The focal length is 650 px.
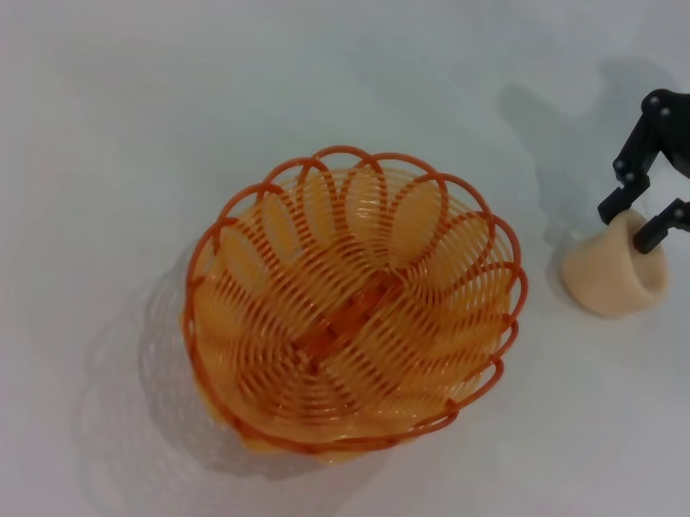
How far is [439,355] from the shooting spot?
0.30 m

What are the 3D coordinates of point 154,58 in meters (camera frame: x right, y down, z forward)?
(-0.107, -0.119, 0.388)

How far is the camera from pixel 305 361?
0.932ft

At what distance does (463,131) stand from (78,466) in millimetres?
315

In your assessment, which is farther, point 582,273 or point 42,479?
point 582,273

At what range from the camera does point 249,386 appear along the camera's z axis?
272 mm

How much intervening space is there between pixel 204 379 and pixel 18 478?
0.08 m

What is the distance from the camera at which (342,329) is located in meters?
0.30

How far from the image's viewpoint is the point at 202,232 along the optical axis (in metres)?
0.33

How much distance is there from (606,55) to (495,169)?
226 millimetres

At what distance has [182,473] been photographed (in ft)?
0.84

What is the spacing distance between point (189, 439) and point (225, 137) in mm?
176

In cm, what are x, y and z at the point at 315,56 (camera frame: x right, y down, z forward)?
(-1.5, -13.7, 44.0)

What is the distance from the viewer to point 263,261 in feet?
0.98

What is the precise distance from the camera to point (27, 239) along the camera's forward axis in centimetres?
29.3

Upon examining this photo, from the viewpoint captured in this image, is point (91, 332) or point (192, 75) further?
point (192, 75)

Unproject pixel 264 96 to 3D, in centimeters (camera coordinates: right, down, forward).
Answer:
(-4.4, -10.0, 40.0)

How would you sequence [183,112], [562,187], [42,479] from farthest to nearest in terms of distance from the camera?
[562,187]
[183,112]
[42,479]

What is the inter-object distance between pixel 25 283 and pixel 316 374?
0.13m

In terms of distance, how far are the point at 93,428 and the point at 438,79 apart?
335mm

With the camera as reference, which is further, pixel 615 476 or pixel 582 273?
pixel 582 273

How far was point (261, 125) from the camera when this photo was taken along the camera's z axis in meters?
0.38

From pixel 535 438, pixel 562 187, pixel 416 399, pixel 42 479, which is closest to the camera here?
pixel 42 479
